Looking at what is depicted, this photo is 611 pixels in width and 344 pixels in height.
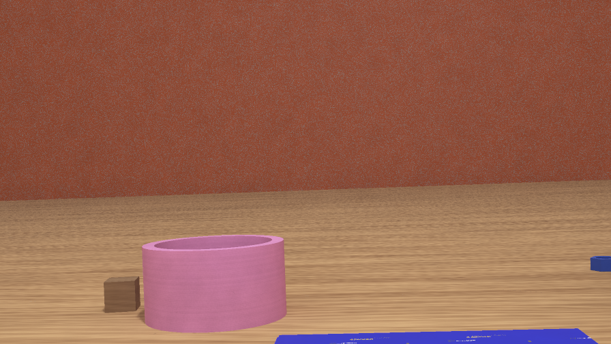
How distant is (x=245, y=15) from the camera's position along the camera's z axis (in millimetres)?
2697

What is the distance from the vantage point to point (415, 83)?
263.1cm

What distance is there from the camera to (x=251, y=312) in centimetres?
42.5

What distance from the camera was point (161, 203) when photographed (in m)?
2.058

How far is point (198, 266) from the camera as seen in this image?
41.6 cm

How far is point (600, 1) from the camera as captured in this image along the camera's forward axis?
8.382ft

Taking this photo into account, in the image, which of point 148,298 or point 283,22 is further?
point 283,22

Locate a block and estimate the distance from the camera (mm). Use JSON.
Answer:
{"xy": [121, 294], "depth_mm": 487}

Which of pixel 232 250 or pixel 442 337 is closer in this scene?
pixel 442 337

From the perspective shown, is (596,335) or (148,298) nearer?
(596,335)

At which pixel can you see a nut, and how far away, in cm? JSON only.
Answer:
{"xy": [601, 263], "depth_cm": 57.5}

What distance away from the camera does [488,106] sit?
2.603 metres

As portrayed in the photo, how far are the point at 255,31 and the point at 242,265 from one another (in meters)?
2.352

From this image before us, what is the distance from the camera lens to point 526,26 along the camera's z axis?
8.479 ft

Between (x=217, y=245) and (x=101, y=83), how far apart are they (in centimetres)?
241.0

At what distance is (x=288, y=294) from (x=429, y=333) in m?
0.204

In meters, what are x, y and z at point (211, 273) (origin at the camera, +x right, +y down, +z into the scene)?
(-0.055, 0.059, 0.416)

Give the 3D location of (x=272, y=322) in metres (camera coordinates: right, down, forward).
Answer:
(-0.020, 0.092, 0.436)

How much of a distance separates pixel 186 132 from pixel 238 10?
50.4cm
